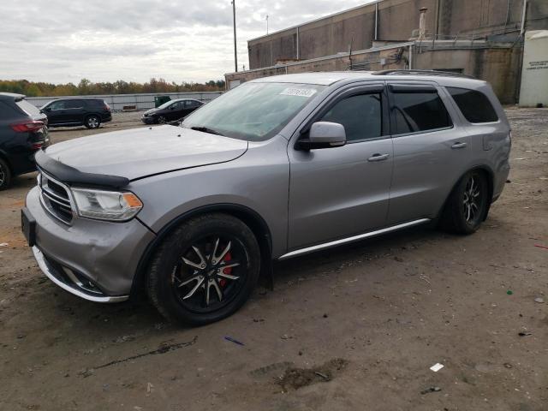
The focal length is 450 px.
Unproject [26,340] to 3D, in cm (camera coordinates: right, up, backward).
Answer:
(-165, -90, -303)

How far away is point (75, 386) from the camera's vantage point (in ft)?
8.41

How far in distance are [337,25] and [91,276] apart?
5160 centimetres

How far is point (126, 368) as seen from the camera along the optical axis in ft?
8.95

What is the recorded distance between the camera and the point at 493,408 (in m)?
2.39

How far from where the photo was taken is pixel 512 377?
2.65 meters

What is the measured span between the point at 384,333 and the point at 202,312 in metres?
1.27

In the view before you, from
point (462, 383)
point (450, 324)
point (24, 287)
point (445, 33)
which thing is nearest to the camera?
point (462, 383)

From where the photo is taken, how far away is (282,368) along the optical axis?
8.94 feet

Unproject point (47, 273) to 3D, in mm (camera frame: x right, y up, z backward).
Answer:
(-1557, -468, -3117)

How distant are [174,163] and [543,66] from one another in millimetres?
25623

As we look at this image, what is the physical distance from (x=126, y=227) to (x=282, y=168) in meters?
1.21

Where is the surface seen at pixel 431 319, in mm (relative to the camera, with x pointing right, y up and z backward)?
(1146, -829, -3291)

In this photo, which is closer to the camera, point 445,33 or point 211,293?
point 211,293

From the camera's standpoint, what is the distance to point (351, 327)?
3.18m

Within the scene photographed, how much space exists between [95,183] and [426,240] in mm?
3564

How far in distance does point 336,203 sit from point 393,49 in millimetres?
23260

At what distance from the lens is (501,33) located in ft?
102

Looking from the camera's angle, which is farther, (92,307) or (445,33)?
(445,33)

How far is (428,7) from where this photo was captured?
124ft

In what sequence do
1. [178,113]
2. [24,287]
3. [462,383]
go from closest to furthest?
[462,383]
[24,287]
[178,113]

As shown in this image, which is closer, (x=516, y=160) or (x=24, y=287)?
(x=24, y=287)

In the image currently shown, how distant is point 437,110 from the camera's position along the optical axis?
15.1 feet
